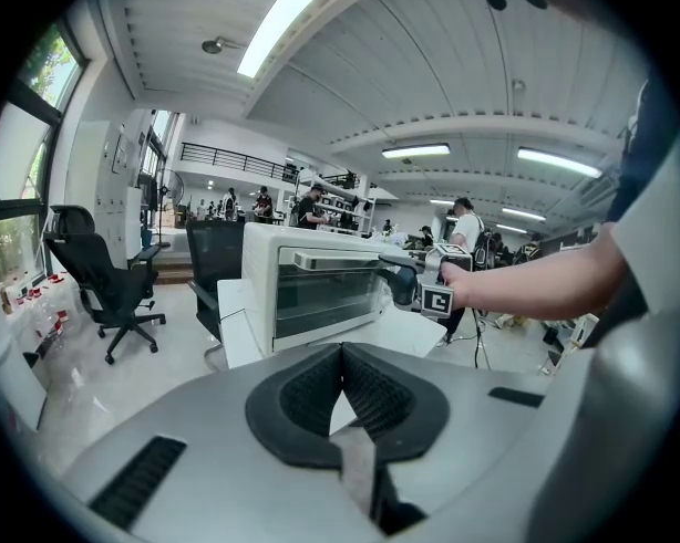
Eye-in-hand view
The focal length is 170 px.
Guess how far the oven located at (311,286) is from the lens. 0.38 meters.
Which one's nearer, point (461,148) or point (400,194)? Point (461,148).
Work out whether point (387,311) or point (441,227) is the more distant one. Point (441,227).
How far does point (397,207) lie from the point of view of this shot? 4.53 meters.
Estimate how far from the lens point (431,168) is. 3.19 meters.
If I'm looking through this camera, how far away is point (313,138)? 2.92 meters.
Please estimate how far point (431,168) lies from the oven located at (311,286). 4.31 meters.
